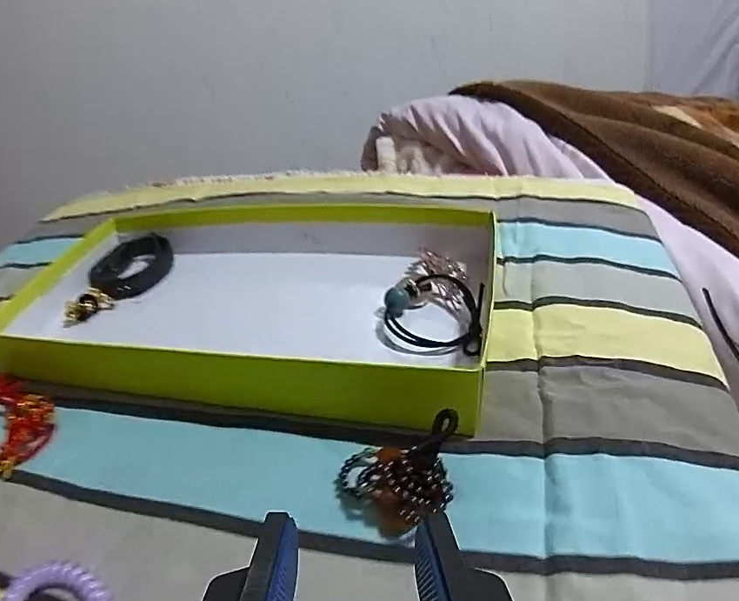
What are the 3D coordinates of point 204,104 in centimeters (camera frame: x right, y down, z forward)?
(-39.9, -50.1, 123.3)

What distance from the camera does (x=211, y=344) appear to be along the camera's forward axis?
0.893ft

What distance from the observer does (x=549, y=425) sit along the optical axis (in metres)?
0.204

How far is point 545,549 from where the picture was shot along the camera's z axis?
0.159 meters

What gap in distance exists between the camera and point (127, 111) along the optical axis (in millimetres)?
1173

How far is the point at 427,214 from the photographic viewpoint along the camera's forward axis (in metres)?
0.323

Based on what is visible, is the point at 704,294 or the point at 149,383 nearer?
the point at 149,383

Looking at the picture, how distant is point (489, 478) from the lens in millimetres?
187

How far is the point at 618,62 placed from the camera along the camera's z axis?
4.964ft

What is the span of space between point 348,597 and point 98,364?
162 mm

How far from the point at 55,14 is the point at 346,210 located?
1.172m

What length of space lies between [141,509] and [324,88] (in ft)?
4.236

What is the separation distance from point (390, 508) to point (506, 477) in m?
0.045

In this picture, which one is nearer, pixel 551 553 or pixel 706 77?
pixel 551 553

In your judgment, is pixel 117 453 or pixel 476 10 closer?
pixel 117 453

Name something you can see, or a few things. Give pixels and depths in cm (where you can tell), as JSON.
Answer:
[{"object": "red knotted cord", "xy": [22, 424]}, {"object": "lime-green tray", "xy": [233, 374], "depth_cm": 21.5}, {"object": "dark bead bracelet", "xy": [396, 485]}]

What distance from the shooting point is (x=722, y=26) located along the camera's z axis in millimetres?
1540

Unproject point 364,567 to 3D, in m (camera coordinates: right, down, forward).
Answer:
(-0.001, 0.087, 0.161)
